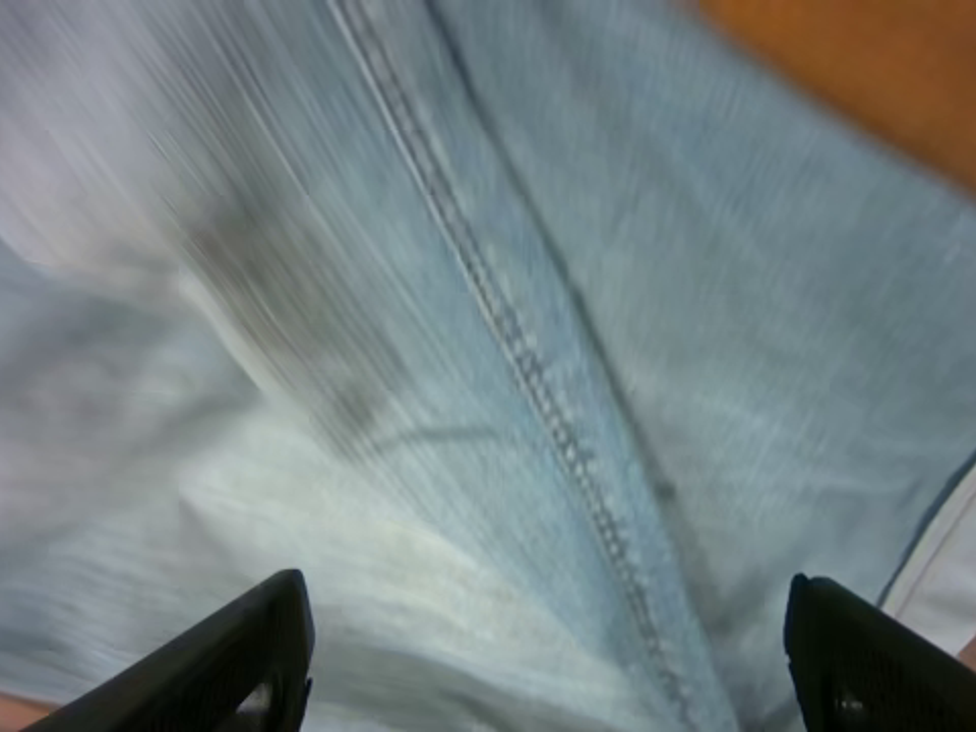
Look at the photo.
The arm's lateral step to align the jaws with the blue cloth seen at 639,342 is 0.022m to the right.
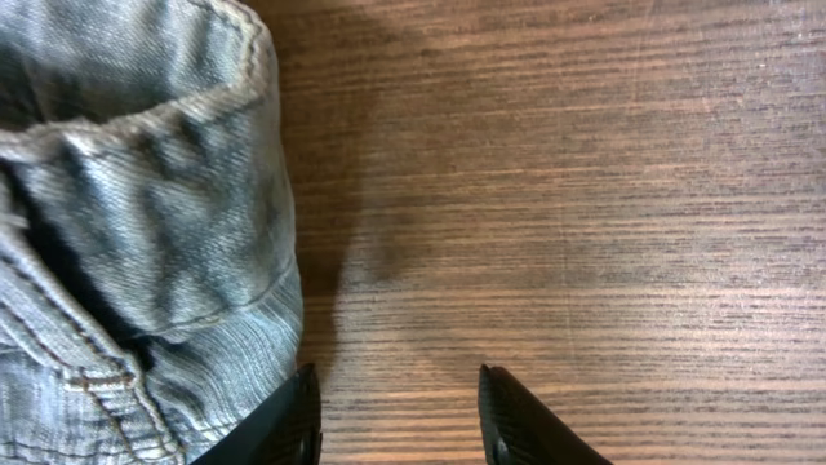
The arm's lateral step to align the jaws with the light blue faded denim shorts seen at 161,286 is 0.045m to the left.
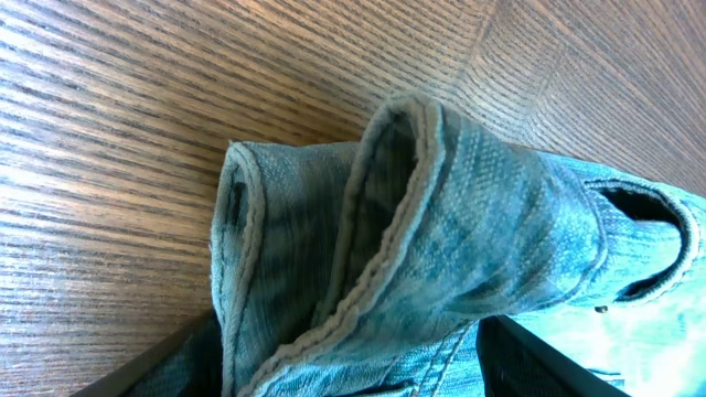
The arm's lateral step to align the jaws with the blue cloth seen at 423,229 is 0.013m to the right.
